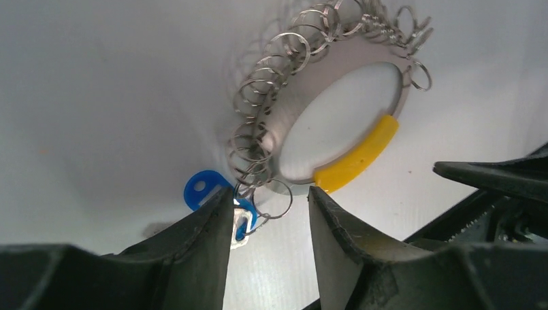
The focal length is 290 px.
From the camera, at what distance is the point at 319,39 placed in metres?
0.158

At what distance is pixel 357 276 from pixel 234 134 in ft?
0.325

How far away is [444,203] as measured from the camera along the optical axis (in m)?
0.289

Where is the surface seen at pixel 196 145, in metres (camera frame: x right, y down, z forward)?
(-0.036, -0.004, 0.138)

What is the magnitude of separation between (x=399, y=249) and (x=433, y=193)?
0.766ft

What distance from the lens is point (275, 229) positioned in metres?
0.178

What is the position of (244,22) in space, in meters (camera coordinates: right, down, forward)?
(-0.014, -0.060, 0.134)

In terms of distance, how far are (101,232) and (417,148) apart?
0.223m

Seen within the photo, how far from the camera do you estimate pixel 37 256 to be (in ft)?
0.107

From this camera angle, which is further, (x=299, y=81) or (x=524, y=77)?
(x=524, y=77)

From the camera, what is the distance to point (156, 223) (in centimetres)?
13.8

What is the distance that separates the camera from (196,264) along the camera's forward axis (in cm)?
7.6

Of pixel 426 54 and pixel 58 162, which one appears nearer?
pixel 58 162

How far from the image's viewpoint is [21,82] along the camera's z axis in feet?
0.326

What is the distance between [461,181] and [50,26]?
165 millimetres

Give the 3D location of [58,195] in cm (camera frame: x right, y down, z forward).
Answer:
(-8.4, 1.6, 11.4)

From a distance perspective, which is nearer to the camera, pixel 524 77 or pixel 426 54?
pixel 426 54

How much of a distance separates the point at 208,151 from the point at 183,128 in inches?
0.66

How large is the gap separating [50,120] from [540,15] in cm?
40.3

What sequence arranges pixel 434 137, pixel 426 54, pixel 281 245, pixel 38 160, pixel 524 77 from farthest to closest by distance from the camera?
pixel 524 77
pixel 434 137
pixel 426 54
pixel 281 245
pixel 38 160

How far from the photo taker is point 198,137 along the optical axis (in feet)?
0.451

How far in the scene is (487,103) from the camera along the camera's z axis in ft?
0.909

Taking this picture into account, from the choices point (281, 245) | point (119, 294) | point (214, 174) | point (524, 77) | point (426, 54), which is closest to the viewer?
point (119, 294)
